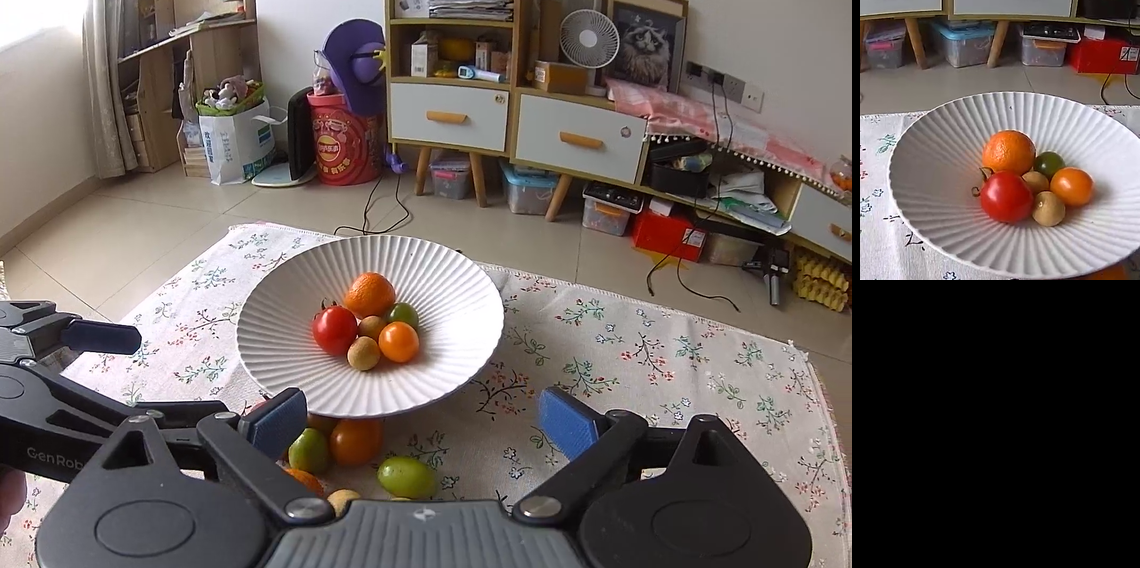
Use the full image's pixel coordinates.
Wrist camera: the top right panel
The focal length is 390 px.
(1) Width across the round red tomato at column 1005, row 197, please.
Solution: That'd be about 38 mm.
